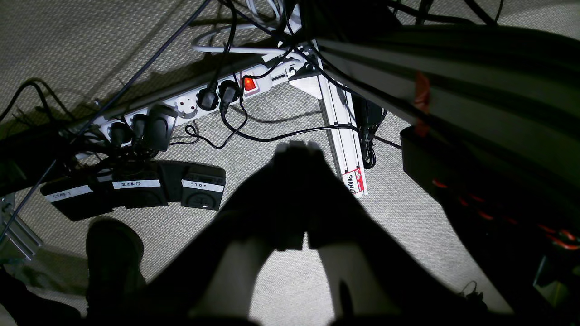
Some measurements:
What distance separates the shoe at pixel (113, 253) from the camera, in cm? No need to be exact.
56
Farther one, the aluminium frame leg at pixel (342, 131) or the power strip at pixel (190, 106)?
aluminium frame leg
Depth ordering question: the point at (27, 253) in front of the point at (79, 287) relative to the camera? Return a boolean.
True
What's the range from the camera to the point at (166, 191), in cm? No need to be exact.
53
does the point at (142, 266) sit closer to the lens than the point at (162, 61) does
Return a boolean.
False
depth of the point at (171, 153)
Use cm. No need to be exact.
56
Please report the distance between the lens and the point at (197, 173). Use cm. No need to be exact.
53
